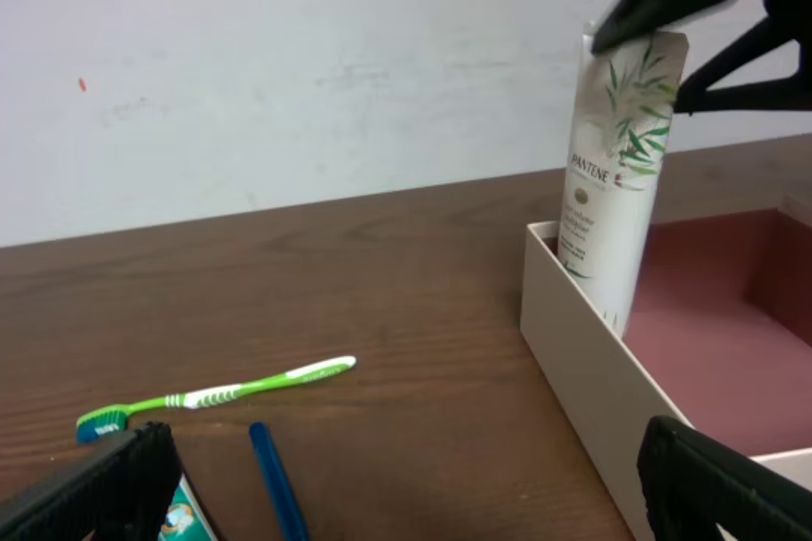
On which side of the white plastic tube, right or left as the camera sees it, should a brace go so it doesn't tip when the gripper pulls it sideways?
A. left
B. right
A
After a top-bottom mirror of this image, would the white plastic tube sit in the right or left half?
A. left
B. right
B
